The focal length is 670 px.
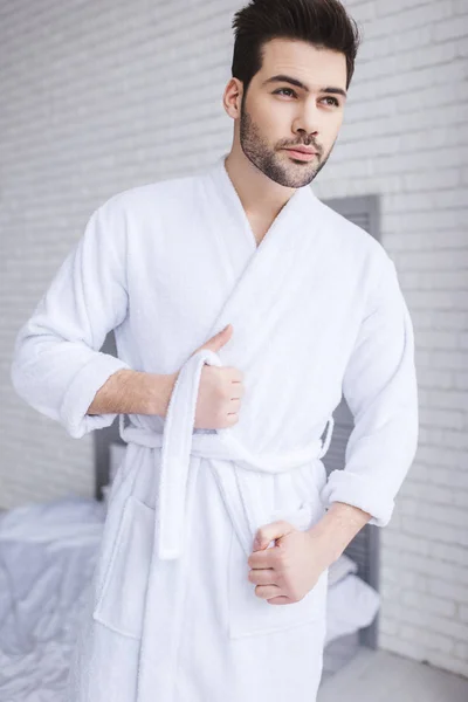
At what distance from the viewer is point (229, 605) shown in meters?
1.09

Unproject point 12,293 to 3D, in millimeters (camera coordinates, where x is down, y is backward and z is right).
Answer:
(-379, -4355, -1451)

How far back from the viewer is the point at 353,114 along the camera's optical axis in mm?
2695

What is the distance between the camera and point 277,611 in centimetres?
112

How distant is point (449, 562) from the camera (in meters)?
2.57

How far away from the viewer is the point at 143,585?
110cm

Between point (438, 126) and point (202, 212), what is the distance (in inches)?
63.6

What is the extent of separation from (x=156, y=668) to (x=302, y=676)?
0.27m

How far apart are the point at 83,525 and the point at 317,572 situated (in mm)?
2421

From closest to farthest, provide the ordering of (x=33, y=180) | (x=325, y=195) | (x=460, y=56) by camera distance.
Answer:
(x=460, y=56)
(x=325, y=195)
(x=33, y=180)

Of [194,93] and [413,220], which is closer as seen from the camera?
[413,220]

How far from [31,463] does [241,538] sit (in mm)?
3475

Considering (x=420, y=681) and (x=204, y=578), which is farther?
(x=420, y=681)

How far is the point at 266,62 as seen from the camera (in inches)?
42.5

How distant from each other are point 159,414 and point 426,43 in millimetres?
2059

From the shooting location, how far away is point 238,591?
1096 millimetres

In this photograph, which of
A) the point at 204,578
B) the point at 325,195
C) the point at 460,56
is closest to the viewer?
the point at 204,578

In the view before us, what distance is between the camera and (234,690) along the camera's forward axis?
1.08 m

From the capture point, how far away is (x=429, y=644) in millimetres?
2662

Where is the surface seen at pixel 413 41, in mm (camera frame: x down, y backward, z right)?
(-1165, -2506, 676)

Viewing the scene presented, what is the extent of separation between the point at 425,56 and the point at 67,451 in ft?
9.44

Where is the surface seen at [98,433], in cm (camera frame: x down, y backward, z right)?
(47, -379, -77)

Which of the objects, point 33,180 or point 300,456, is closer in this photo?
point 300,456
